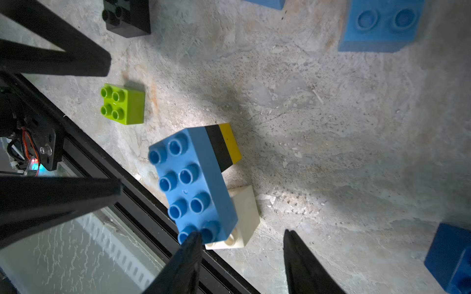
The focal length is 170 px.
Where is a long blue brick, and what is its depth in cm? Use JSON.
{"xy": [216, 221], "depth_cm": 10.4}
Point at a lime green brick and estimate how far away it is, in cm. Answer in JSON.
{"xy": [123, 100], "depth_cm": 14.8}
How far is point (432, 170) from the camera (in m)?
0.105
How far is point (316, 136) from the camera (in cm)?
12.2
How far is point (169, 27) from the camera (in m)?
0.140
